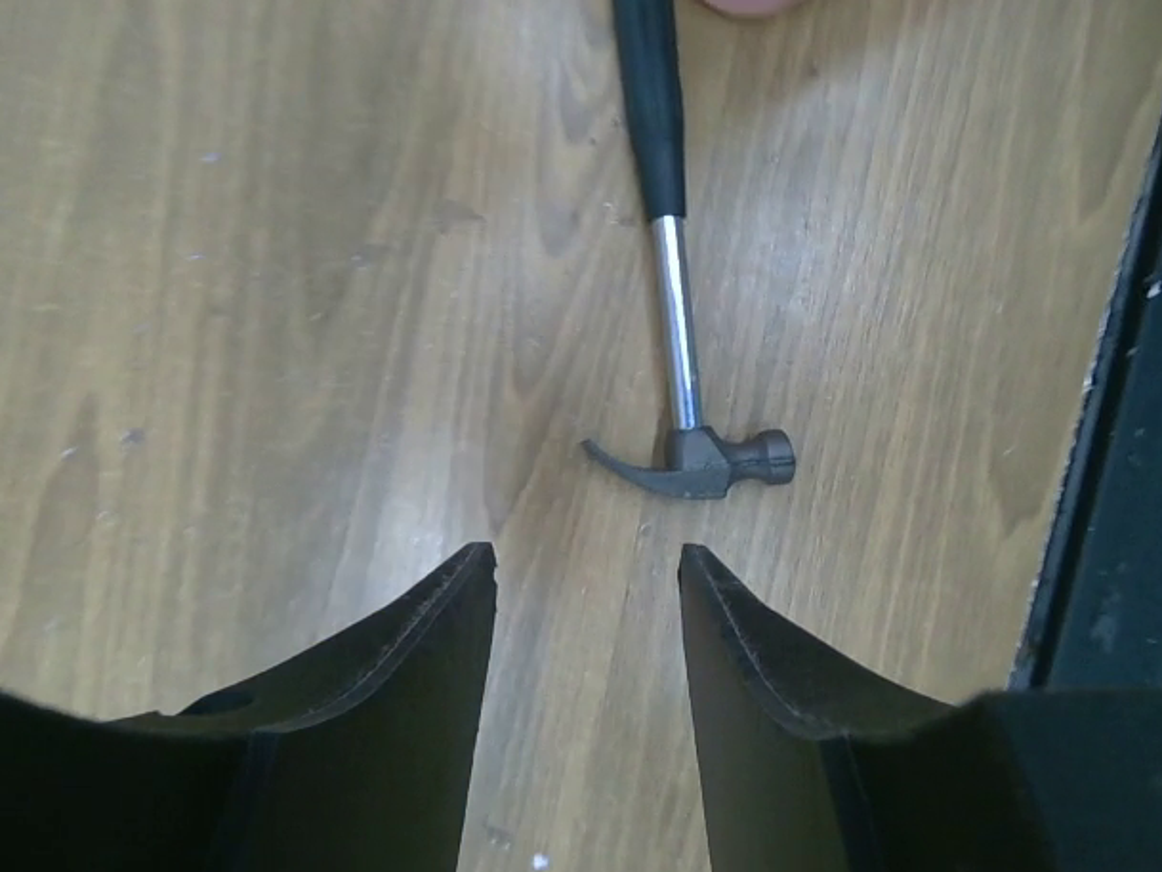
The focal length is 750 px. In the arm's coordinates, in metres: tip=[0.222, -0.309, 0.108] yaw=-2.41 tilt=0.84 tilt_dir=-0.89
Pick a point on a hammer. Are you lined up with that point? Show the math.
Hammer: pixel (682, 382)
Going straight down, the gripper lands at: (581, 514)
Offset right in the image: about 0.032 m
Offset up in the image: about 0.041 m
Image right, in the arm's axes = (cos(yaw), sin(yaw)) = (cos(-2.41), sin(-2.41)) = (-0.744, -0.668)
Image up, in the arm's axes = (-sin(yaw), cos(yaw)) = (0.668, -0.744)
Move = offset right * image right + offset up * image up = 0.032 * (-0.744, -0.668) + 0.041 * (0.668, -0.744) = (0.004, -0.052) m
Goal = tip + move = (0.222, -0.309) + (0.004, -0.052) = (0.226, -0.361) m
Length of the move = sqrt(0.004^2 + (-0.052)^2) = 0.052 m
Lined up (within 0.02 m)? 0.052 >= 0.02, so no
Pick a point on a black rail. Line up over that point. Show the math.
Black rail: pixel (1145, 479)
Going straight down, the gripper lands at: (581, 514)
Offset right in the image: about 0.194 m
Offset up in the image: about 0.009 m
Image right, in the arm's axes = (cos(yaw), sin(yaw)) = (cos(-2.41), sin(-2.41)) = (-0.744, -0.668)
Image up, in the arm's axes = (-sin(yaw), cos(yaw)) = (0.668, -0.744)
Move = offset right * image right + offset up * image up = 0.194 * (-0.744, -0.668) + 0.009 * (0.668, -0.744) = (-0.138, -0.136) m
Goal = tip + move = (0.222, -0.309) + (-0.138, -0.136) = (0.084, -0.445) m
Length of the move = sqrt((-0.138)^2 + (-0.136)^2) = 0.194 m
Lined up before moving (within 0.02 m)? 0.194 >= 0.02, so no
